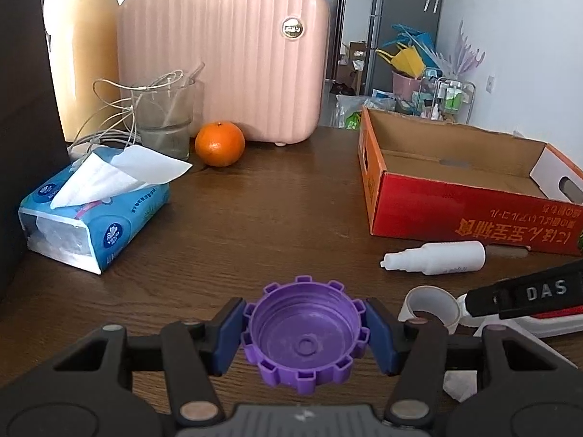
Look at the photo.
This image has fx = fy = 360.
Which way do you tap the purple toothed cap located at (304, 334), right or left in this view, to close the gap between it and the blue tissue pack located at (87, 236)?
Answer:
left
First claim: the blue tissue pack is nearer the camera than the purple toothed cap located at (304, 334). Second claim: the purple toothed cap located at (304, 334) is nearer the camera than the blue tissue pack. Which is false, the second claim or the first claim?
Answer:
the first claim
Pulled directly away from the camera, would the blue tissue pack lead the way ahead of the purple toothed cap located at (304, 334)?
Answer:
yes
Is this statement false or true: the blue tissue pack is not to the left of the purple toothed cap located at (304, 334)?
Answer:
false
